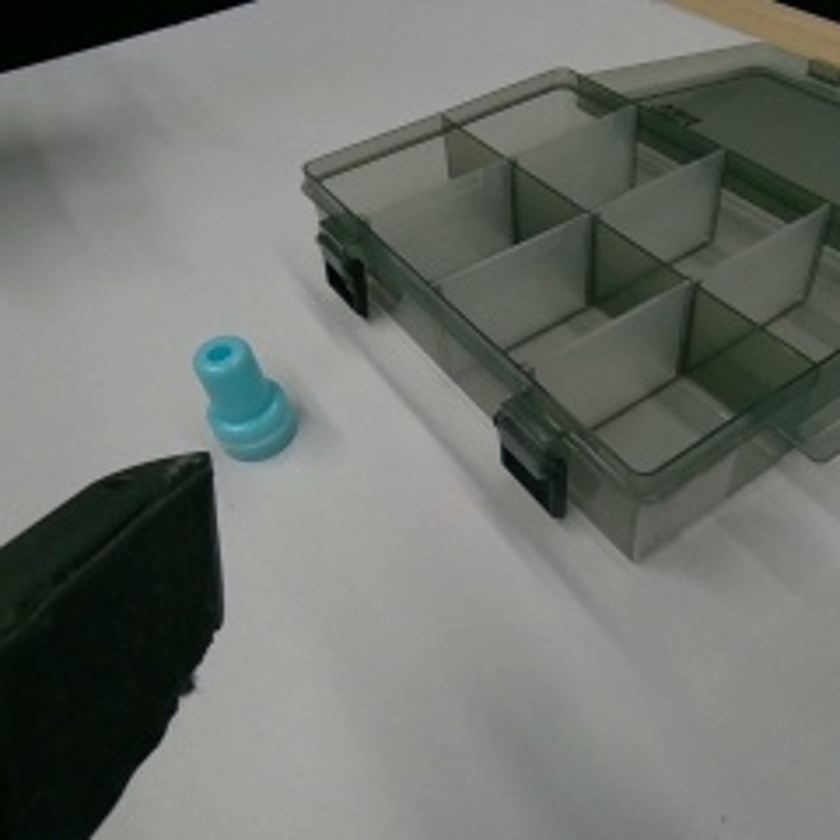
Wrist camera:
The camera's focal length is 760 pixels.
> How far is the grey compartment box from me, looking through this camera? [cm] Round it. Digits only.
24
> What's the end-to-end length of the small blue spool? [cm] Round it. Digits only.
4
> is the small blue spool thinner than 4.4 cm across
yes
